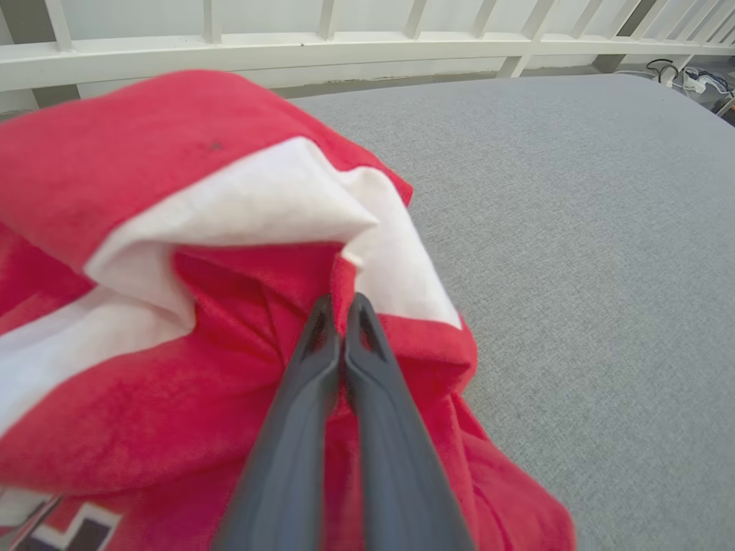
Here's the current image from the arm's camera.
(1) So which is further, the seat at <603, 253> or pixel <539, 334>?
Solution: The seat at <603, 253> is the farther one.
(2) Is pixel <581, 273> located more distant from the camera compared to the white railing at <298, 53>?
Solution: No
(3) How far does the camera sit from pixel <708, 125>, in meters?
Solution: Somewhere near 0.528 m.
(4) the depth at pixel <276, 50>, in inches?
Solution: Maybe 23.0 in.
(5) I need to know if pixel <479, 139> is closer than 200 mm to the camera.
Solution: No
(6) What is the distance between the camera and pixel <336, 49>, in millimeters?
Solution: It's about 639 mm away.
